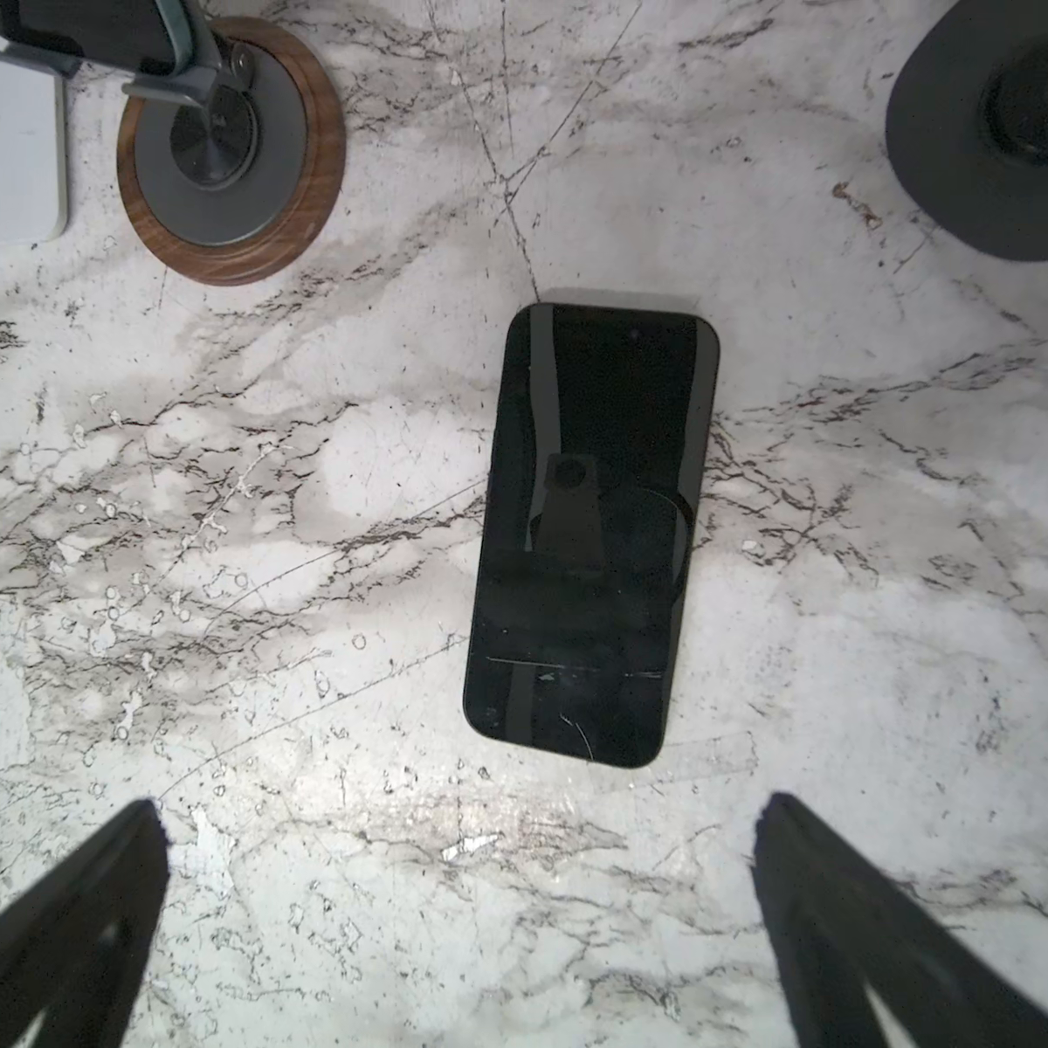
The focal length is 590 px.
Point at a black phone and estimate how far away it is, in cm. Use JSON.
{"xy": [605, 387], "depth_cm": 20.0}
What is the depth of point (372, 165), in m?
0.221
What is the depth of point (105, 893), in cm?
7.9
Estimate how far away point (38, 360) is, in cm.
24.9
